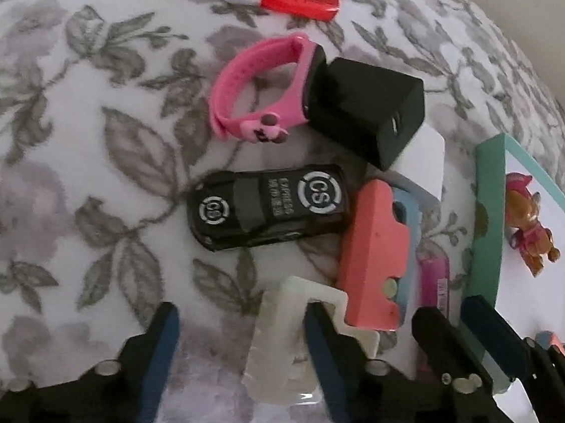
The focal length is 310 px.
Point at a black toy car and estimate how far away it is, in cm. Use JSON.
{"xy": [270, 208], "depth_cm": 11.7}
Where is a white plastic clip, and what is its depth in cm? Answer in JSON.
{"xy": [280, 338], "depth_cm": 10.8}
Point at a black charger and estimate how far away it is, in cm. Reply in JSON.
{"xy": [366, 108], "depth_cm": 11.3}
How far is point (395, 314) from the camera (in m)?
0.127
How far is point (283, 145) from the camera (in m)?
0.148
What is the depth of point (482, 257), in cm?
14.9
